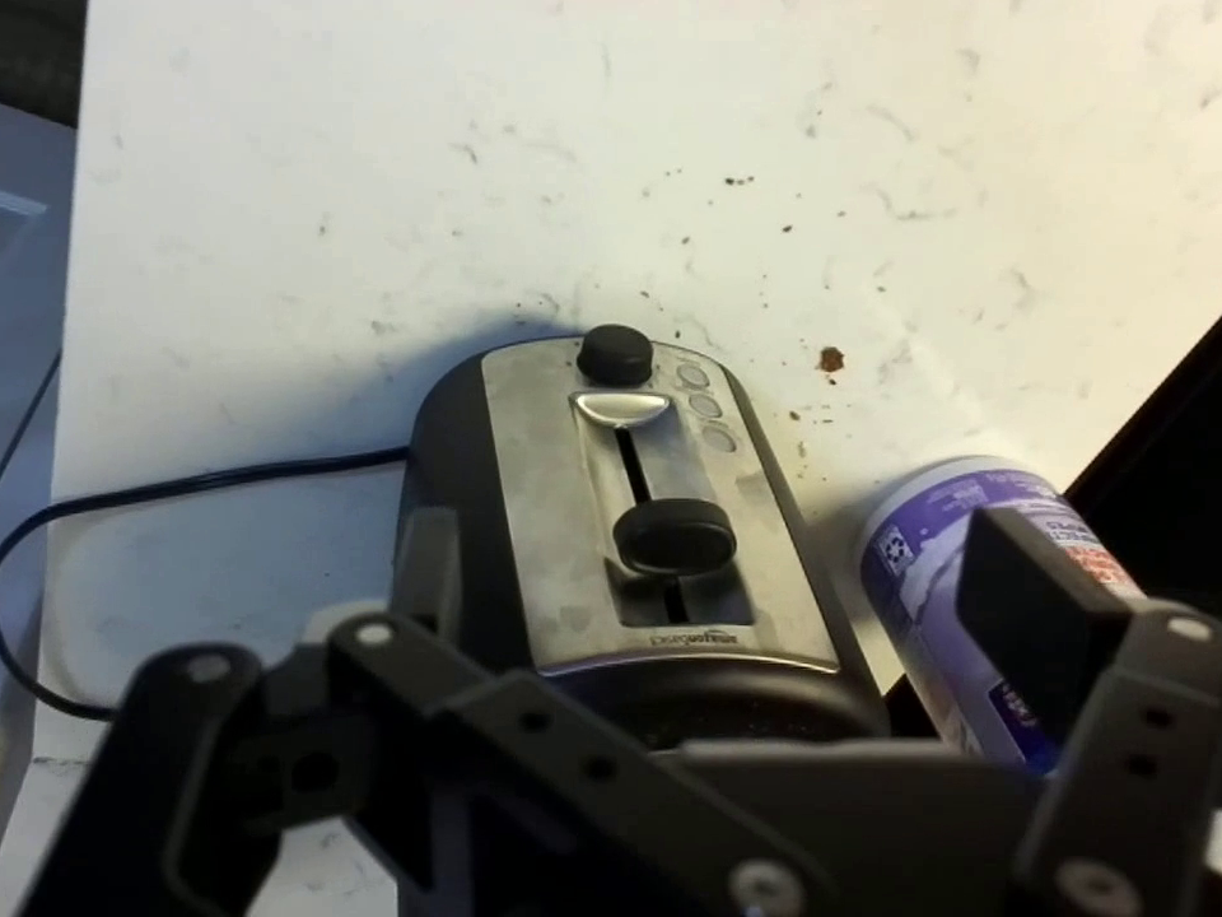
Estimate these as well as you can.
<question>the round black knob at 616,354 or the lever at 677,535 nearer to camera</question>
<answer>the lever</answer>
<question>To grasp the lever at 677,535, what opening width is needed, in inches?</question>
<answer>0.9 inches</answer>
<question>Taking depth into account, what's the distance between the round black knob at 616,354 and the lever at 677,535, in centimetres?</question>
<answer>9.9 centimetres</answer>
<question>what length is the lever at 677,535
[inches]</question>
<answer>1.4 inches</answer>
